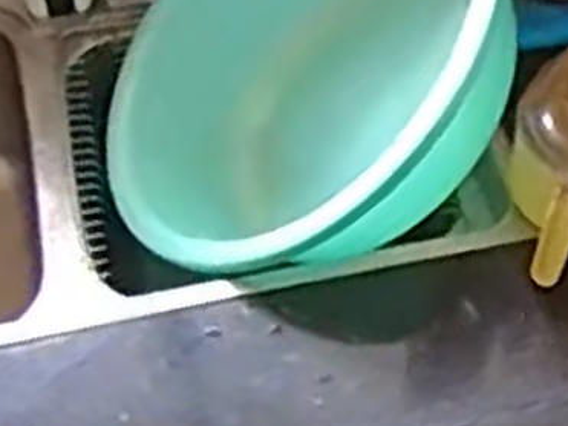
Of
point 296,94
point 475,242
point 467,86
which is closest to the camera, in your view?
point 467,86

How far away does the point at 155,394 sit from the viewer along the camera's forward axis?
826 millimetres

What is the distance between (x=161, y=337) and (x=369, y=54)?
34.3 cm

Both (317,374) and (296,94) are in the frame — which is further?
(296,94)

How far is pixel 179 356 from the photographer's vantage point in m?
0.84

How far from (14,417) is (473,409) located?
11.96 inches

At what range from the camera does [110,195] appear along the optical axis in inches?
41.27

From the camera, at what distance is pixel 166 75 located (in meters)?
1.10

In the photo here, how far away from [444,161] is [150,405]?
0.26 meters

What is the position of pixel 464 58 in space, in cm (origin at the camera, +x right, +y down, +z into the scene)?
(12.1, -10.4, 79.4)

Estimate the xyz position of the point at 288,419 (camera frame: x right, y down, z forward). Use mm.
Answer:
(4, 137, 806)

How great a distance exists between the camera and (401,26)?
103.3 cm

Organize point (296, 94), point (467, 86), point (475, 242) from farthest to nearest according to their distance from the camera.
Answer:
point (296, 94)
point (475, 242)
point (467, 86)

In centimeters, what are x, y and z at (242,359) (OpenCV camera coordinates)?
(-2.8, 10.1, 83.8)

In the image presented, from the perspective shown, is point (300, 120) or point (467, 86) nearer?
point (467, 86)

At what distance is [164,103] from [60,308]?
29.9 cm

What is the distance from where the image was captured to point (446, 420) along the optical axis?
80.2 cm

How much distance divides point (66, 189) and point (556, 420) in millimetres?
439

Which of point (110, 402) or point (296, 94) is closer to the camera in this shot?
point (110, 402)

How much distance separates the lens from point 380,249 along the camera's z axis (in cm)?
90.2

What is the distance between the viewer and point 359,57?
1.06 meters

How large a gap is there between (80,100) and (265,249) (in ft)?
1.04

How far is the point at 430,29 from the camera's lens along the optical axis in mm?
1023
